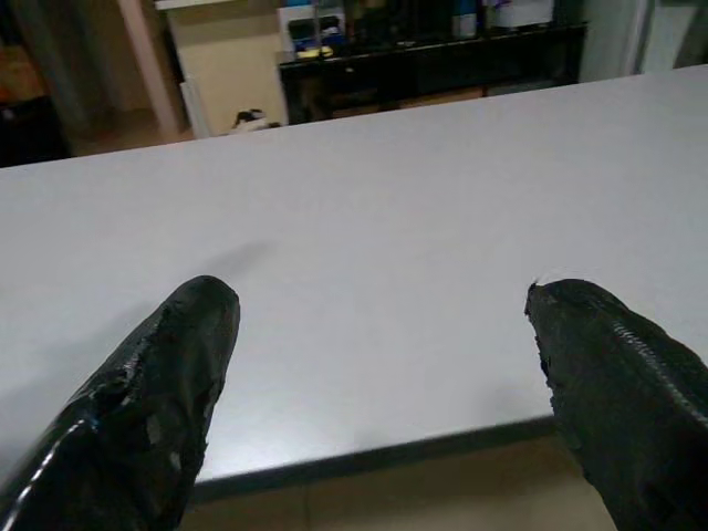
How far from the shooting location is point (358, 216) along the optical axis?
41.2 cm

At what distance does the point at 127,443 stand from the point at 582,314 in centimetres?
7.6

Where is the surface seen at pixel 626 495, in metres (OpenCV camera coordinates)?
(0.043, 0.037, 0.071)

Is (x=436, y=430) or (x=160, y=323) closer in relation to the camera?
(x=160, y=323)

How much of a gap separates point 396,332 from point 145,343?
210 mm

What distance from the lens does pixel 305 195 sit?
0.473 meters

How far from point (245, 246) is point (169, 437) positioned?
12.99 inches

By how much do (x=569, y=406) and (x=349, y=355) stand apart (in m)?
0.181

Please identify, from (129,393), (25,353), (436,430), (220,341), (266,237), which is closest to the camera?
(129,393)

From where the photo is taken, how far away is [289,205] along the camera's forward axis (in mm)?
455

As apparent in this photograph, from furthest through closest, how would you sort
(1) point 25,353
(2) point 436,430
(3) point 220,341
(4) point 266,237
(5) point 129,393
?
(4) point 266,237
(1) point 25,353
(2) point 436,430
(3) point 220,341
(5) point 129,393

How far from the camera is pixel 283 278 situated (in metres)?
0.334

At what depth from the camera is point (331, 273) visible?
333mm

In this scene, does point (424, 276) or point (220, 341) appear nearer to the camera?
point (220, 341)

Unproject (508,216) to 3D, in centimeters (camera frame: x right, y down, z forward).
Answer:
(12.9, -3.7, 37.8)

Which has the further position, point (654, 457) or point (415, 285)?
point (415, 285)

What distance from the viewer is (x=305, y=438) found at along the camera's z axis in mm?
217

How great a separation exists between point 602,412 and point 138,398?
72 millimetres

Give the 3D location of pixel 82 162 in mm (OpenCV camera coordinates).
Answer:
(-462, -167, 760)

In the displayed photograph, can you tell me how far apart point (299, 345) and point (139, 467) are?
21.0 centimetres

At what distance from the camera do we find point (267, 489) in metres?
0.208

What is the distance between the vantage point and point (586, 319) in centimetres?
8.0

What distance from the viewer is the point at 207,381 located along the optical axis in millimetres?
81
